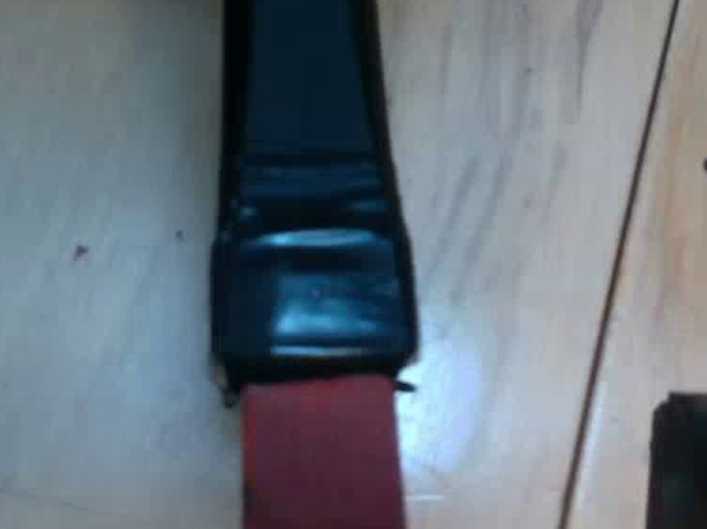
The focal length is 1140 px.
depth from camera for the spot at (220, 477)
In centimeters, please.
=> Approx. 26.2 cm.
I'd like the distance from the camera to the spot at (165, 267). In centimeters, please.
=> Approx. 27.1 cm.
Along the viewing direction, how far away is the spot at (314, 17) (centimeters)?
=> Approx. 15.3 cm.
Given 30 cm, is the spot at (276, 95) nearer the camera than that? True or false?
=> True.
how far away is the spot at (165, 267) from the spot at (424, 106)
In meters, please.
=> Approx. 0.075 m.
